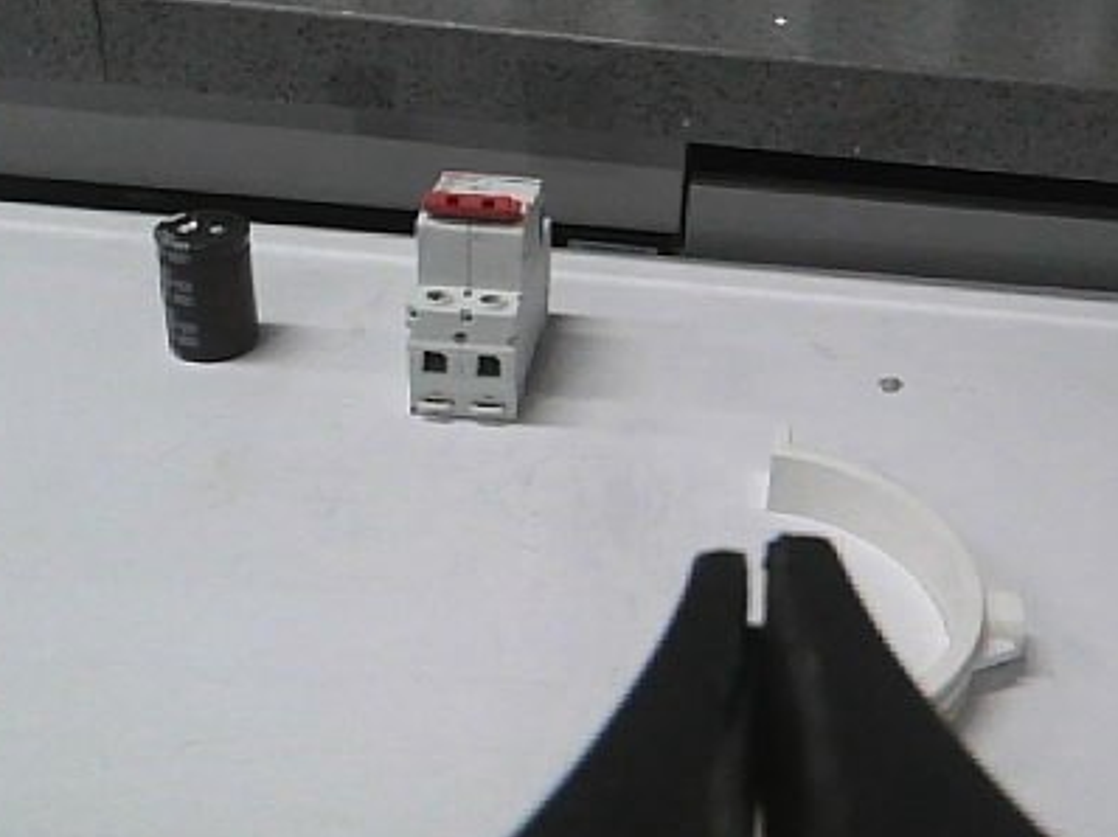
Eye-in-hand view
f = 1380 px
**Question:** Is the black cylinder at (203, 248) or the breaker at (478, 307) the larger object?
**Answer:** breaker

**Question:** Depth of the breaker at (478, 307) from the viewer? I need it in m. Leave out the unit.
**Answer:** 0.452

